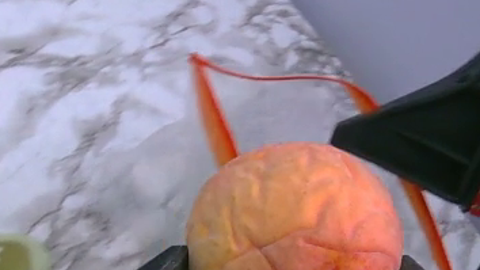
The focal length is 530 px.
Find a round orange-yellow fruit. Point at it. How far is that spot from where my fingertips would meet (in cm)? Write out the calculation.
Where the fingertips would meet: pixel (287, 269), depth ≈ 14.9 cm
Round orange-yellow fruit: pixel (296, 229), depth ≈ 12.2 cm
Forward = object depth - fingertip depth = 12.2 - 14.9 = -2.7 cm
Right of the fingertips ≈ 0.3 cm
Down from the fingertips ≈ -1.2 cm
Total distance = sqrt(forward^2 + right^2 + down^2) = sqrt((-2.7)^2 + 0.3^2 + (-1.2)^2) = 3.0 cm
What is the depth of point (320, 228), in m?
0.123
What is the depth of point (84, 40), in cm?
55.7
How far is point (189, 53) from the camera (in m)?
0.634
